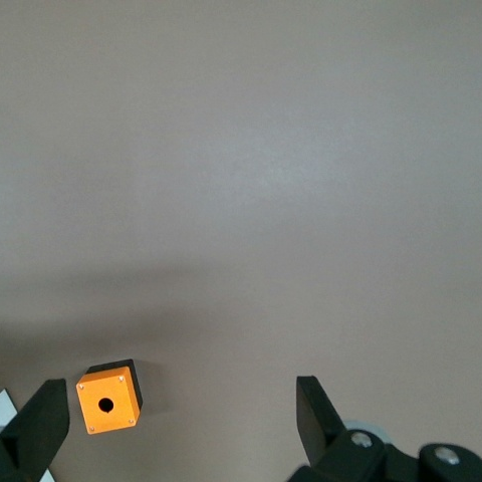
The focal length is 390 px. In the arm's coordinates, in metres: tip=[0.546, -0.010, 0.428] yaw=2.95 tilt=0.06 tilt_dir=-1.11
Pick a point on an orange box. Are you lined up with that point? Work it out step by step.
Orange box: pixel (108, 391)
Where the gripper would land: (209, 262)
Offset right in the image ≈ -0.144 m
Offset up in the image ≈ -0.175 m
Image right, in the arm's axes = (cos(yaw), sin(yaw)) = (cos(2.95), sin(2.95)) = (-0.982, 0.190)
Image up, in the arm's axes = (-sin(yaw), cos(yaw)) = (-0.190, -0.982)
Move = offset right × image right + offset up × image up = -0.144 × (-0.982, 0.190) + (-0.175) × (-0.190, -0.982) = (0.175, 0.144) m
Goal = tip + move = (0.546, -0.010) + (0.175, 0.144) = (0.721, 0.134) m
Length of the move = √(0.175² + 0.144²) = 0.227 m
Lined up (within 0.02 m)? 0.227 ≥ 0.02, so no
